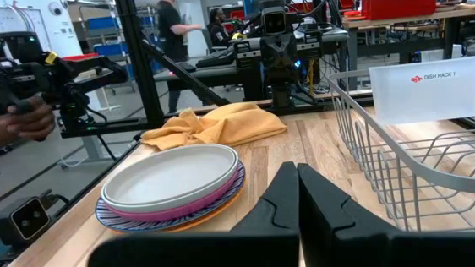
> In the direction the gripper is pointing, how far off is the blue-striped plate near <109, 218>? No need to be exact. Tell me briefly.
The axial distance from the jaws to the blue-striped plate near <109, 218> is 19cm.
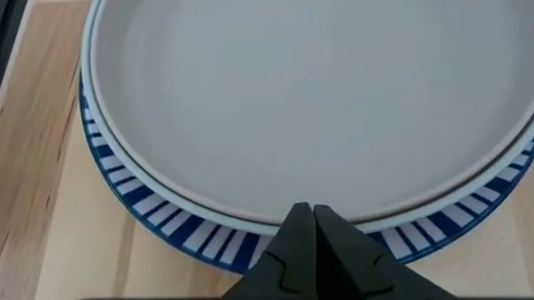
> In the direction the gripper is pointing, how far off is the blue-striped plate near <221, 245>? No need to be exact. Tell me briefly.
The axial distance from the jaws to the blue-striped plate near <221, 245> is 3cm.
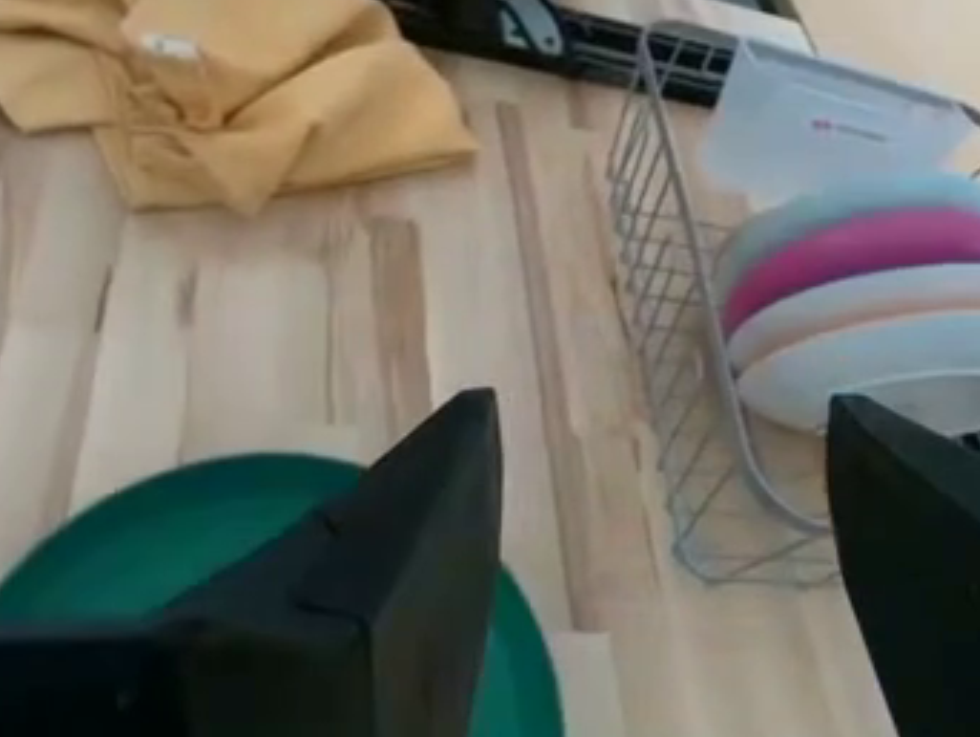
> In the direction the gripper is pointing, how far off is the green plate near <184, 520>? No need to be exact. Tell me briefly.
The axial distance from the jaws to the green plate near <184, 520> is 27cm.
